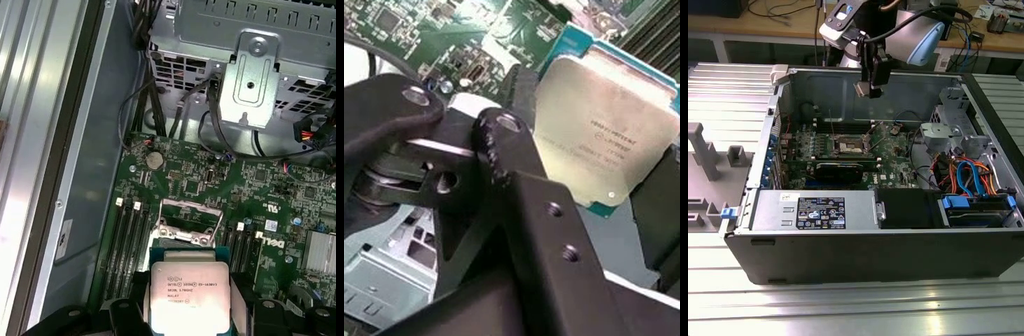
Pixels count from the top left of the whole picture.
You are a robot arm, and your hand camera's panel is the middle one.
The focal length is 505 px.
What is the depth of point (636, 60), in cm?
14.0
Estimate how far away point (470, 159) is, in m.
0.106
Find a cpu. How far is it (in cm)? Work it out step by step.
Location: (608, 131)
Endpoints: (536, 89), (658, 159)
Apparent span = sqrt((658 - 536)**2 + (159 - 89)**2) = 141 px
Physical span ~ 4.2 cm
Distance = focal length * physical span / apparent span = 505 * 4.2 / 141 = 15.0 cm
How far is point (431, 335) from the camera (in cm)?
6.2
